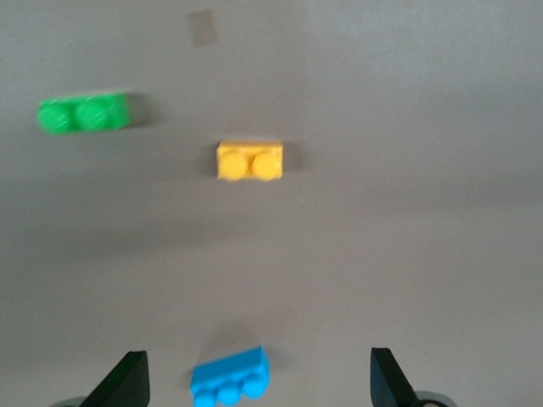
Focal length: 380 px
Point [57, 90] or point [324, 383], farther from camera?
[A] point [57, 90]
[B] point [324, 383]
B
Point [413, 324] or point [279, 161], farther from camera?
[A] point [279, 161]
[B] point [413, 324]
B
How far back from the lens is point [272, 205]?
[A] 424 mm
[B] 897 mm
A
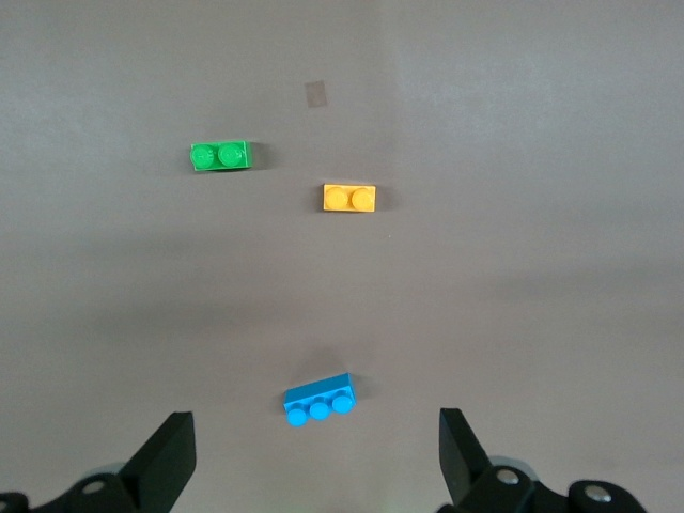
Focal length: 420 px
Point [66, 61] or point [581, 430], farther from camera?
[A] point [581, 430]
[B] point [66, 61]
A
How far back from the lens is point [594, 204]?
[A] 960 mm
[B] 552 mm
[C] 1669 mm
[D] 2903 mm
B
